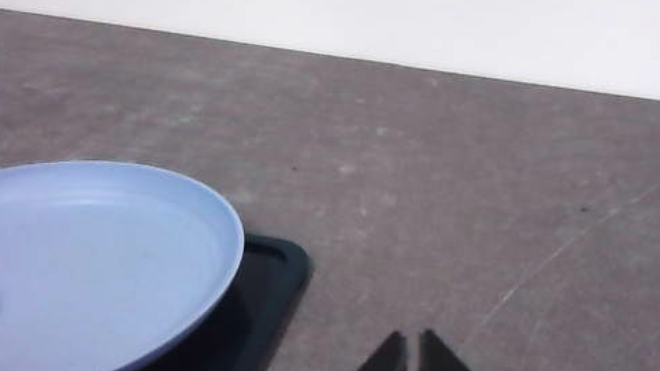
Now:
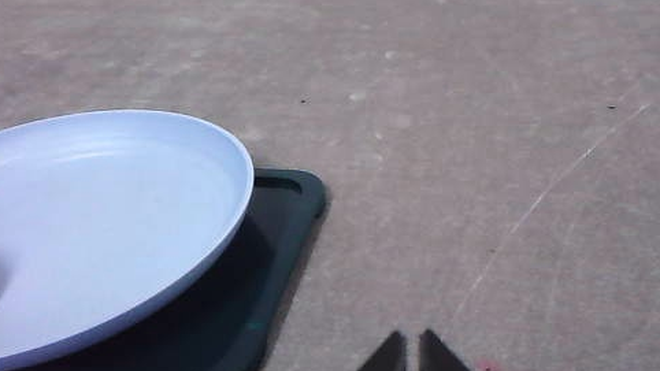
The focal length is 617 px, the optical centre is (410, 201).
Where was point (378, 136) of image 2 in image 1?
[363, 212]
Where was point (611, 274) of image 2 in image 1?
out of view
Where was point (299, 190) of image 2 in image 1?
[283, 260]
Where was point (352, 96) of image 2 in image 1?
[342, 168]
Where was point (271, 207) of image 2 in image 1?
[254, 274]
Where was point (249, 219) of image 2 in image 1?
[235, 286]
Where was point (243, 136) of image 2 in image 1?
[232, 197]
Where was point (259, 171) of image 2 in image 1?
[248, 238]
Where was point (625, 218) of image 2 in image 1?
[588, 321]
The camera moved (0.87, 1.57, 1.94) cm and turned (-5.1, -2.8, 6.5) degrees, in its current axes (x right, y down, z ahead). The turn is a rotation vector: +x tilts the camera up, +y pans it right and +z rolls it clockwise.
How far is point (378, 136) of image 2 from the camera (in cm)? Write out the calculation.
Match in image 1: (363, 212)
Lens distortion: small
Corrected for the turn = (363, 212) rotated by (5.1, 2.8, -6.5) degrees = (392, 161)
Parallax in y = 161 − 136 = 25 px
Pixels from centre = 161 − 201 = -40 px
Depth = (focal length × move down − pixels from centre × move ahead) / parallax = (617 × 1.57 − (-40) × 1.94) / 25 = (968.69 − (-77.6)) / 25 = 1046.29 / 25 = 41.9 cm
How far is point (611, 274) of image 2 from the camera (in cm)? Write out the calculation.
Match in image 1: out of view, so can't triangulate
Depth by eye ≈ 30.5 cm
